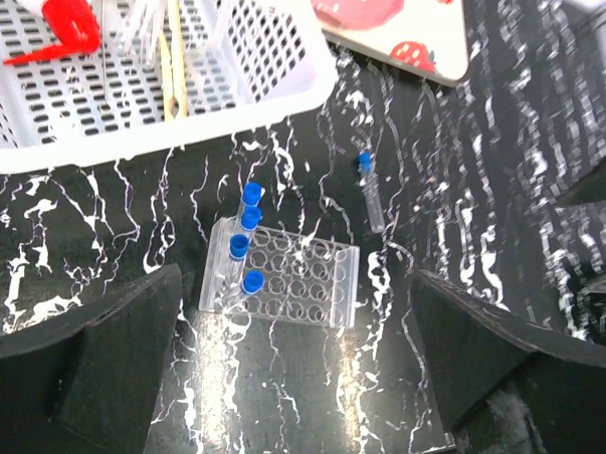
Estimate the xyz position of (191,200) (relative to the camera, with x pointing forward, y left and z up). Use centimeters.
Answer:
(34.9, 9.9, 2.4)

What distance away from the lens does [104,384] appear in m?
0.089

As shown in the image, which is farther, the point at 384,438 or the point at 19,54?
the point at 384,438

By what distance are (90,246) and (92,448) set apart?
25.5 cm

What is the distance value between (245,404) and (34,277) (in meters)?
0.192

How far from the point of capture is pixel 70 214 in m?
0.307

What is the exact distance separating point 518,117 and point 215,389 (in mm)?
558

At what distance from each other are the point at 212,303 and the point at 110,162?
0.147 m

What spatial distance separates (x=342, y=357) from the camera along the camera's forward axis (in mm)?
376

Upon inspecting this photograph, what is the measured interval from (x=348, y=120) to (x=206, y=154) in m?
0.170

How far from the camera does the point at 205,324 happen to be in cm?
33.0

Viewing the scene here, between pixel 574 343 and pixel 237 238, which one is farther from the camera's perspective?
pixel 237 238

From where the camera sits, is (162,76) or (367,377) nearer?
(162,76)

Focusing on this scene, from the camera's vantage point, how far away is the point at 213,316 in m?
0.335

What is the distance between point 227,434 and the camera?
1.044 feet

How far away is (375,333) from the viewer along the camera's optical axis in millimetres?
397

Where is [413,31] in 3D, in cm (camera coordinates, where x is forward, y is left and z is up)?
(51.8, -14.7, 26.1)

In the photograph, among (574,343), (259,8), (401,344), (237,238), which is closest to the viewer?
(574,343)

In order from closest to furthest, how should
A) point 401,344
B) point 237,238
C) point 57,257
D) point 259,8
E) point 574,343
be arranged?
point 574,343 → point 237,238 → point 57,257 → point 259,8 → point 401,344

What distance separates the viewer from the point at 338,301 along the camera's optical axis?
35.3cm

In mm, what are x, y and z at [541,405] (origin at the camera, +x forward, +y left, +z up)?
(71, -43, -33)

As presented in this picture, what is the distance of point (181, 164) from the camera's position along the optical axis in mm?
352

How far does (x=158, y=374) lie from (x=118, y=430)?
0.028 meters
